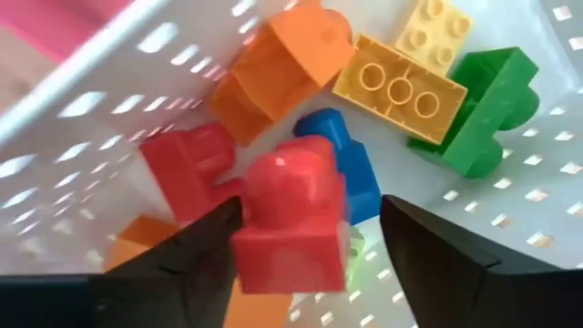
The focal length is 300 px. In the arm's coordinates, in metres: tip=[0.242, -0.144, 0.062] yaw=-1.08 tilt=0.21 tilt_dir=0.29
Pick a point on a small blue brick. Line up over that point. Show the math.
Small blue brick: at (322, 123)
Going straight down, the gripper lands at: (318, 214)
Gap right in the image ≈ 0.007 m
Gap up in the image ≈ 0.032 m
Image right, in the arm's axes = (cos(yaw), sin(yaw)) = (cos(-1.08), sin(-1.08)) = (0.471, -0.882)
Image up, in the arm's axes = (-sin(yaw), cos(yaw)) = (0.882, 0.471)
Move = gap right × image right + gap up × image up = 0.007 × (0.471, -0.882) + 0.032 × (0.882, 0.471) = (0.032, 0.009) m
Target = tip + move = (0.242, -0.144) + (0.032, 0.009) = (0.274, -0.135) m
Length of the move = √(0.032² + 0.009²) = 0.033 m
Lined up before moving (within 0.02 m)? 0.033 ≥ 0.02, so no
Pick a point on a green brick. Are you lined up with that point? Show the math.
Green brick: at (496, 72)
Going straight down, the gripper lands at: (318, 214)
Gap right in the image ≈ 0.091 m
Gap up in the image ≈ 0.057 m
Image right, in the arm's axes = (cos(yaw), sin(yaw)) = (cos(-1.08), sin(-1.08)) = (0.471, -0.882)
Image up, in the arm's axes = (-sin(yaw), cos(yaw)) = (0.882, 0.471)
Move = gap right × image right + gap up × image up = 0.091 × (0.471, -0.882) + 0.057 × (0.882, 0.471) = (0.093, -0.053) m
Target = tip + move = (0.242, -0.144) + (0.093, -0.053) = (0.335, -0.197) m
Length of the move = √(0.093² + (-0.053)²) = 0.107 m
Lined up (within 0.02 m)? 0.107 ≥ 0.02, so no
